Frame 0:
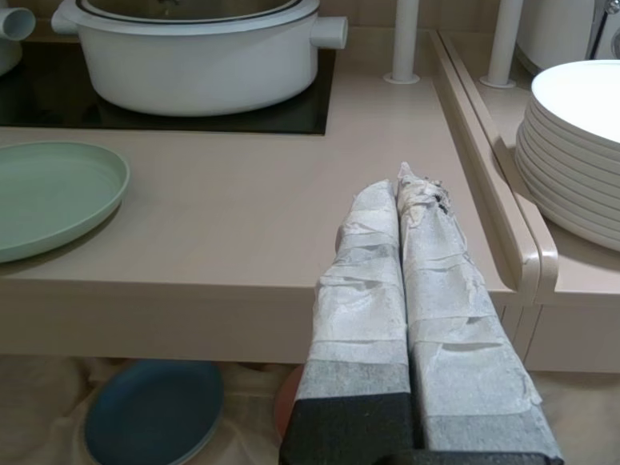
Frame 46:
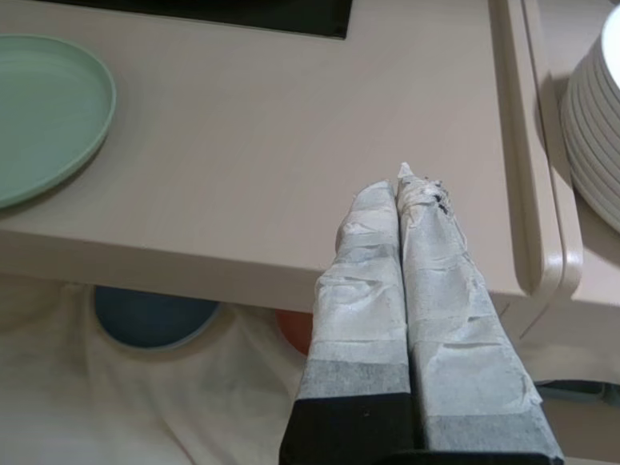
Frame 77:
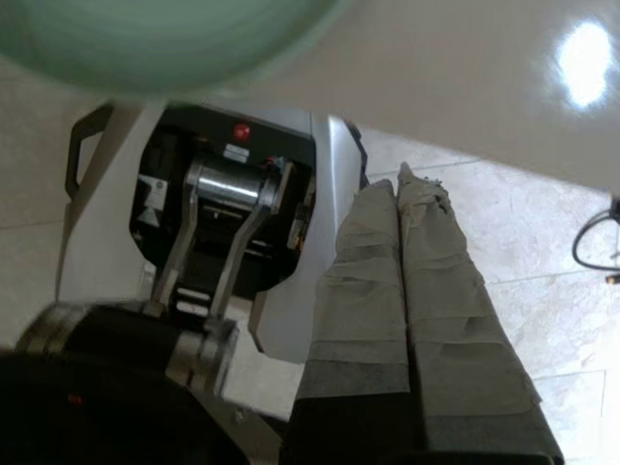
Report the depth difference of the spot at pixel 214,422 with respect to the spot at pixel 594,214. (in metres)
-0.810 m.
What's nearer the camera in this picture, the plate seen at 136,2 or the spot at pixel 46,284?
The plate seen at 136,2.
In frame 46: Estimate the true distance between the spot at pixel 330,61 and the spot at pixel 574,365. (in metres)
0.503 m.
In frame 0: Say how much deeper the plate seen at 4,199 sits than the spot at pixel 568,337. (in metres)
0.099 m.
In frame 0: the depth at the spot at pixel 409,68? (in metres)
0.748 m.
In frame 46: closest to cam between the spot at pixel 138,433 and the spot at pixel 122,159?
The spot at pixel 122,159.
